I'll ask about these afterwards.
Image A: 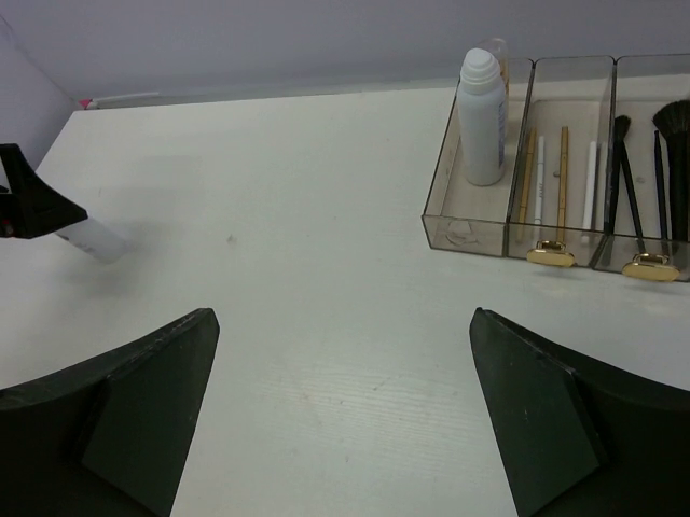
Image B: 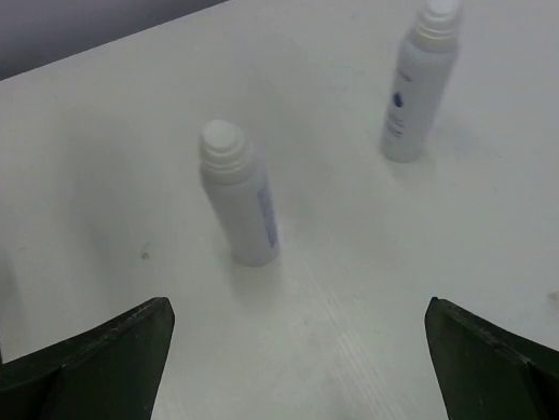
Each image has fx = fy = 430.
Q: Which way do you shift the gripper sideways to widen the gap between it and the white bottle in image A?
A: Left.
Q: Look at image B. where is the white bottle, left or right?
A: Right.
